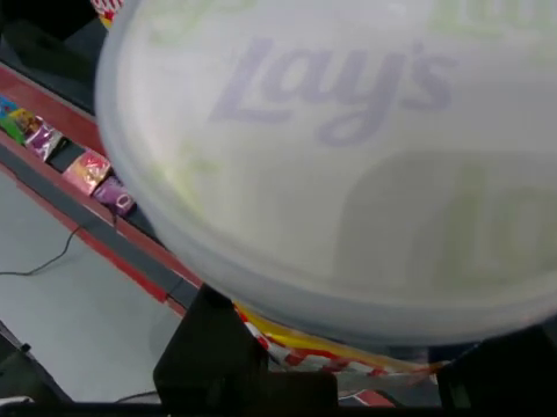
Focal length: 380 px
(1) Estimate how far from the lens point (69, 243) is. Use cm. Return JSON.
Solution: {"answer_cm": 145.6}
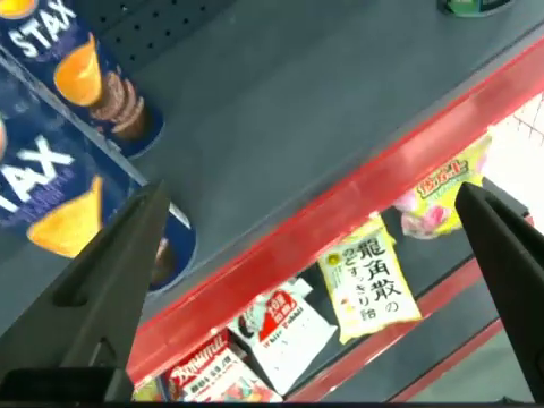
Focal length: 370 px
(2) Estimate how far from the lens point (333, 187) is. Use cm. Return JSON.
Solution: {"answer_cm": 25.2}
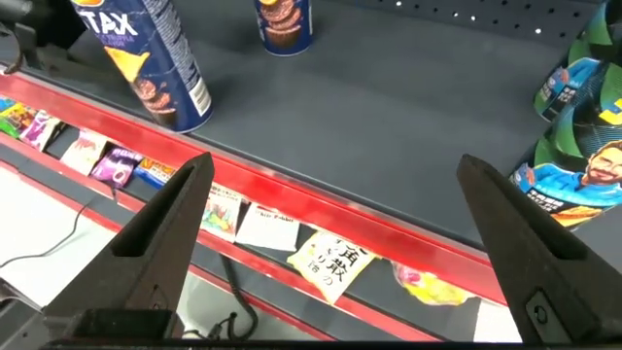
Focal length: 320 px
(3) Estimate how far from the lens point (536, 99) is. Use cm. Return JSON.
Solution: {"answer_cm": 32.8}
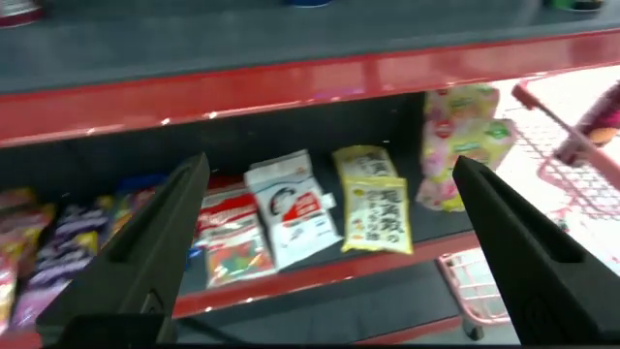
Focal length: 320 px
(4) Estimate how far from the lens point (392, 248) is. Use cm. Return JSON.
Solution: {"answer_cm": 60.0}
